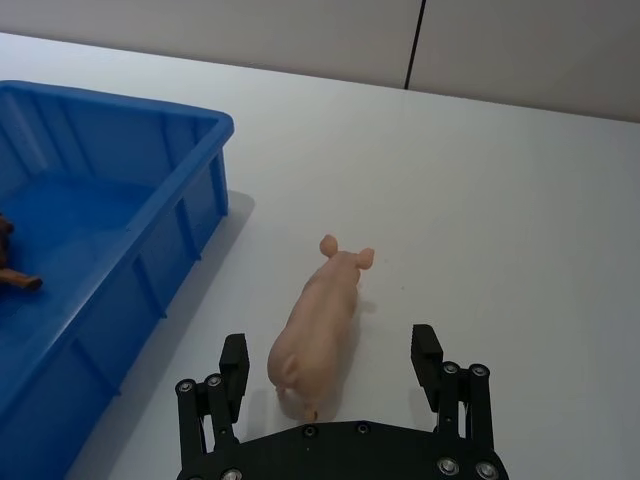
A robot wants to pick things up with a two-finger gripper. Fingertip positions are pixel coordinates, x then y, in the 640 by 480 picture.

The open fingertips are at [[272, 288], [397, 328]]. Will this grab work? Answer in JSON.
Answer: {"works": true}

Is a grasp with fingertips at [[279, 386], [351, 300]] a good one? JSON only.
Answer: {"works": false, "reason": "too_narrow"}

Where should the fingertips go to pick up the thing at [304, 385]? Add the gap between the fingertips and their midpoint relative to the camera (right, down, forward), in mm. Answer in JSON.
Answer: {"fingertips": [[282, 310], [371, 338]], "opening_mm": 49, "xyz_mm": [4, 44, 208]}

